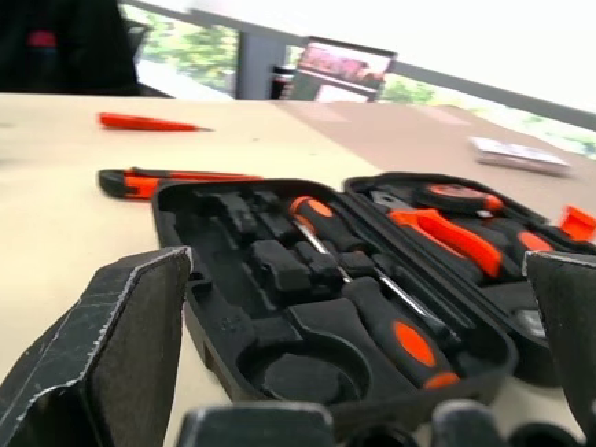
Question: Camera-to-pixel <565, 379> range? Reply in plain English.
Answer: Roughly 8.6 centimeters from the viewpoint.

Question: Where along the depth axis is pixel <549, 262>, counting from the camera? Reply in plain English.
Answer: The camera is 9.0 centimeters from pixel <549, 262>.

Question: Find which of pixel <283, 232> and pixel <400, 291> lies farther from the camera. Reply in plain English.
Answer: Pixel <283, 232> is farther.

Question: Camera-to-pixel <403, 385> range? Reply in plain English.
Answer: It's about 23.5 centimeters away.

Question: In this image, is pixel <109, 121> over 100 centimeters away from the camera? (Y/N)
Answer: N.

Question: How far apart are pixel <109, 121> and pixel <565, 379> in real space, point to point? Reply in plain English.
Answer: They're about 60.3 centimeters apart.

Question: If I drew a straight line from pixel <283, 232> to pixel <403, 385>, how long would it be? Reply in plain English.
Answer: approx 16.2 centimeters

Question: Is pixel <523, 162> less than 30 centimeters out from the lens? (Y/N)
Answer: N.

